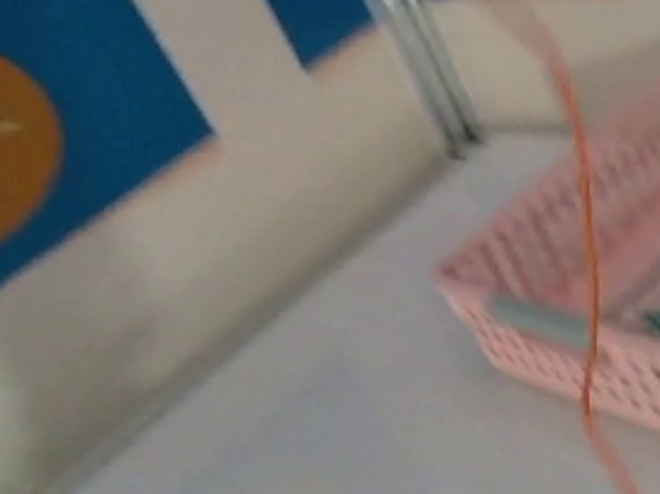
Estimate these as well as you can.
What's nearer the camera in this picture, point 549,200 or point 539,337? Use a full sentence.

Point 549,200 and point 539,337 differ in depth, and the closer of them is point 539,337.

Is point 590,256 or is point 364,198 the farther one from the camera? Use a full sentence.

Between point 364,198 and point 590,256, the one that lies farther from the camera is point 364,198.

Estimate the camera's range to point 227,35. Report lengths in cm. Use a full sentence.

Relative to the camera, point 227,35 sits at a depth of 87.7 cm.

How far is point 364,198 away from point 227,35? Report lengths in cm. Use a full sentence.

Point 364,198 and point 227,35 sit about 21.0 cm from each other.

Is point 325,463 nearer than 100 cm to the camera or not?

yes

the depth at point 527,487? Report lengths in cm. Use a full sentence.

In camera coordinates, point 527,487 has a depth of 50.7 cm.

